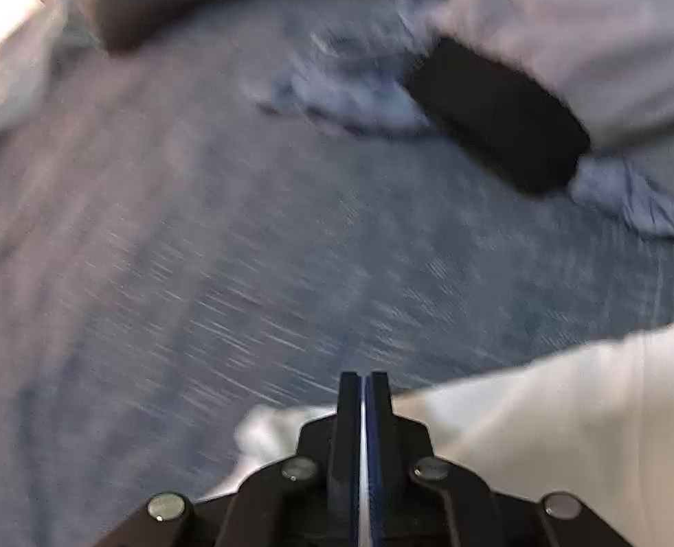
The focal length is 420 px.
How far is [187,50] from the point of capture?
0.417 m

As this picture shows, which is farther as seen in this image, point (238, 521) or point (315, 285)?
point (315, 285)

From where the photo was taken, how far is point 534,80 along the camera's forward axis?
0.148m

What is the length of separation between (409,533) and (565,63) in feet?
0.571

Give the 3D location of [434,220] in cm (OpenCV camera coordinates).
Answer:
(4.2, -2.3, 17.9)

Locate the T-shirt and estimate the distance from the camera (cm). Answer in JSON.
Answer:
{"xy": [599, 424], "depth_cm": 10.9}

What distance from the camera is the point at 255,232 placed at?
0.212m

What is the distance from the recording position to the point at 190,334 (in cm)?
19.2

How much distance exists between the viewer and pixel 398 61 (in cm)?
21.0

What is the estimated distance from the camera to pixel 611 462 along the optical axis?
0.103 m

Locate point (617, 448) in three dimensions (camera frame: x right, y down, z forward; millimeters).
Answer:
(88, 56, 103)

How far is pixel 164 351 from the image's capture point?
19.3 cm

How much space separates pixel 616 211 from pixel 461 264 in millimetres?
75

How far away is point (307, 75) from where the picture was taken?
252 mm

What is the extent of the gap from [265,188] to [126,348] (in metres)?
0.117

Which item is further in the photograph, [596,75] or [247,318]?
[247,318]

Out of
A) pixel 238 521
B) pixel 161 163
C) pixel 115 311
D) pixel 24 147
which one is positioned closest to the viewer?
pixel 238 521

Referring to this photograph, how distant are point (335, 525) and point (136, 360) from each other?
0.166 metres
